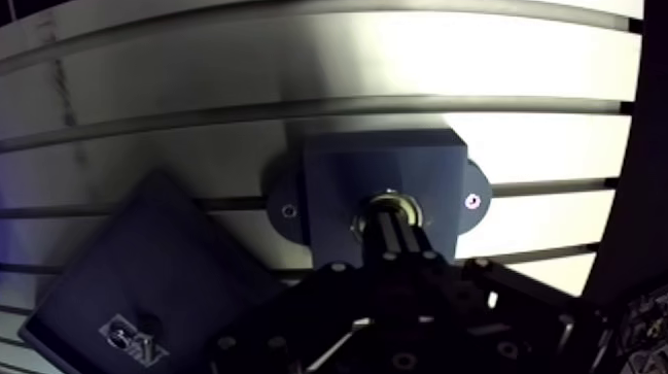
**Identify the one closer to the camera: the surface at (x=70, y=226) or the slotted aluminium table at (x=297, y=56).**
the slotted aluminium table at (x=297, y=56)

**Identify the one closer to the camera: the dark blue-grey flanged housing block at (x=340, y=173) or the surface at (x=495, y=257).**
the dark blue-grey flanged housing block at (x=340, y=173)

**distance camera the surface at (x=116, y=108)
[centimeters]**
18.3 centimeters

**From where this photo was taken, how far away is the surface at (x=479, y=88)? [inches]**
7.2 inches

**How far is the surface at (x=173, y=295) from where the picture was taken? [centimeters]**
23.5 centimeters

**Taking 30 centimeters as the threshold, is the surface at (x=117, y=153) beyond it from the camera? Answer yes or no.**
no

